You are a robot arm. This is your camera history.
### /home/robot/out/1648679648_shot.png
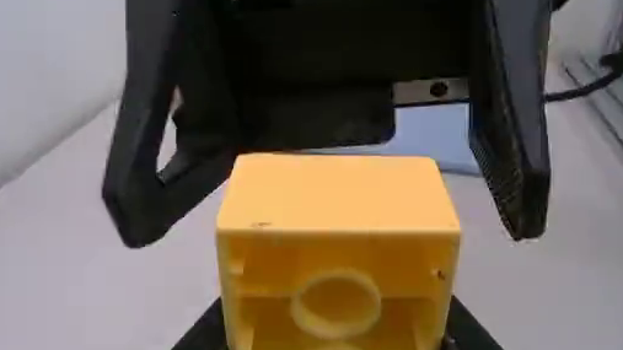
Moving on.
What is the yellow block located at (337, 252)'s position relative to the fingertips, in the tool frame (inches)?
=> 0.0 inches right, 1.2 inches up and 0.7 inches back, relative to the hand.
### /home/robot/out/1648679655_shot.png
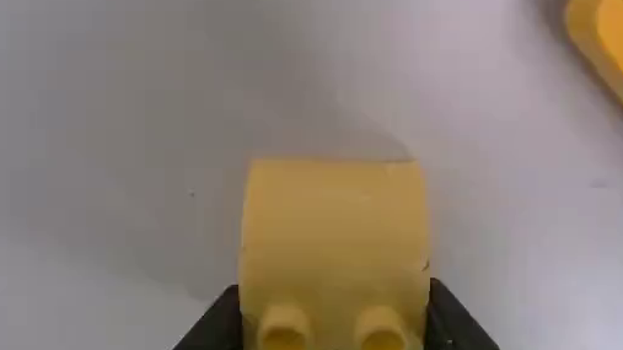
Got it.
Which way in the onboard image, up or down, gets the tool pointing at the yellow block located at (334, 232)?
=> Up in the wrist-cam view.
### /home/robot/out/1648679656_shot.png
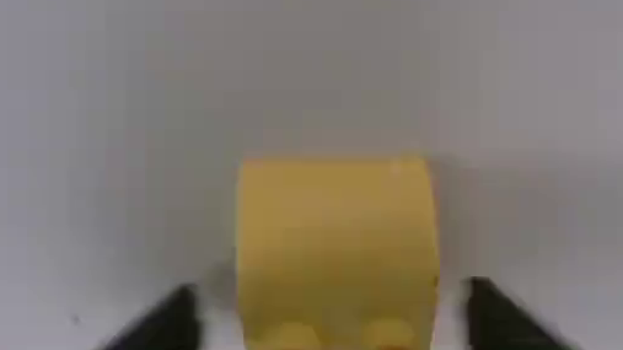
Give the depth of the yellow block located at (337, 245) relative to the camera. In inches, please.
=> 2.9 inches from the camera.
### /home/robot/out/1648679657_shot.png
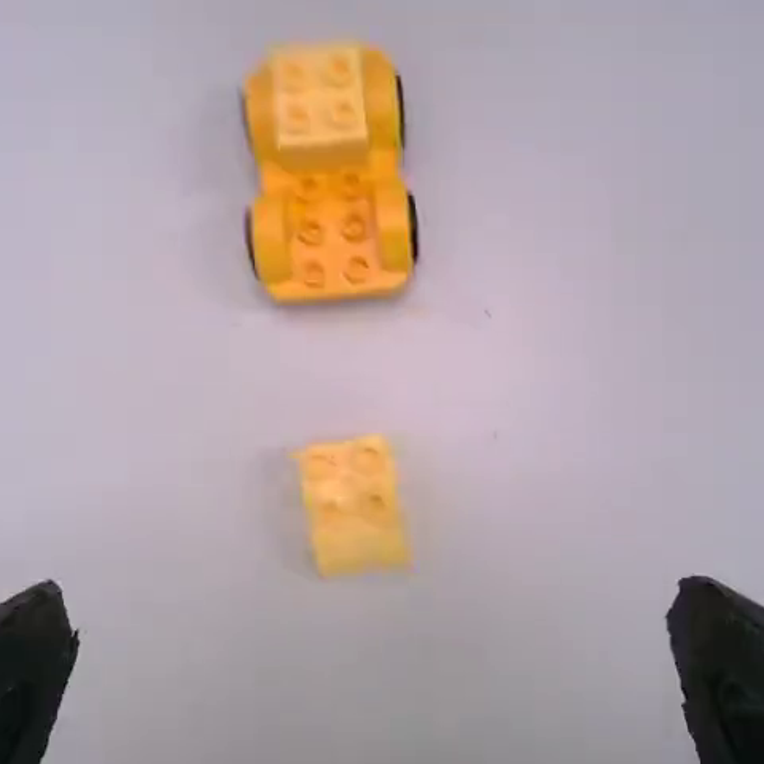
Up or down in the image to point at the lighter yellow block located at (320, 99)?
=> Move the hand up.
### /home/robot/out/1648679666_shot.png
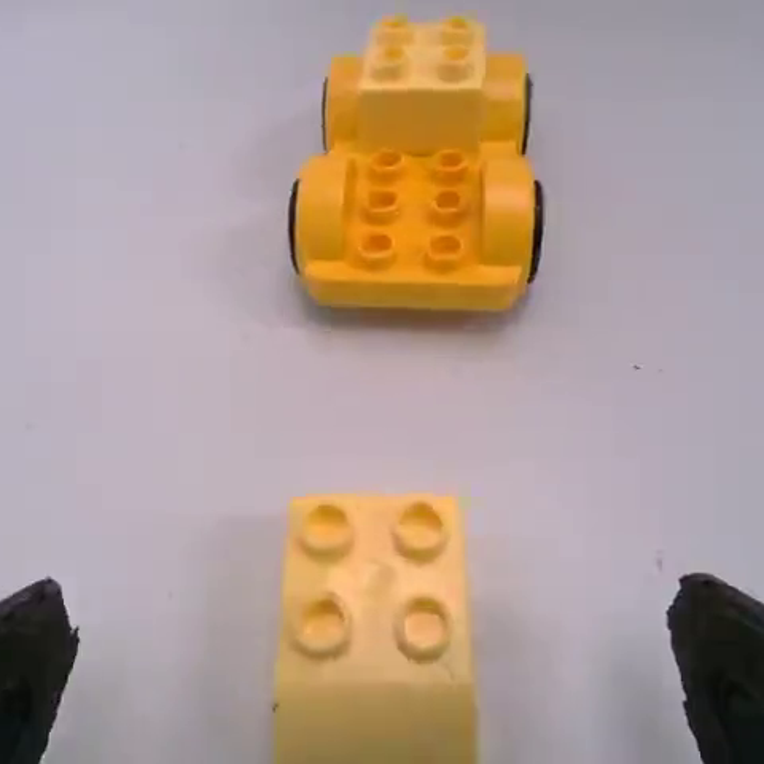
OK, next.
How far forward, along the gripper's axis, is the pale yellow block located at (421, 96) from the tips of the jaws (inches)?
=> 4.1 inches along the approach axis.
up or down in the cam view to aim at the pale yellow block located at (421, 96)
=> Up.
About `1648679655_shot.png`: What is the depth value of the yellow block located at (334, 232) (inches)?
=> Approximately 2.9 inches.
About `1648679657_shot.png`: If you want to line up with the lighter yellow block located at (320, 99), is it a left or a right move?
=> Confirmed: left.
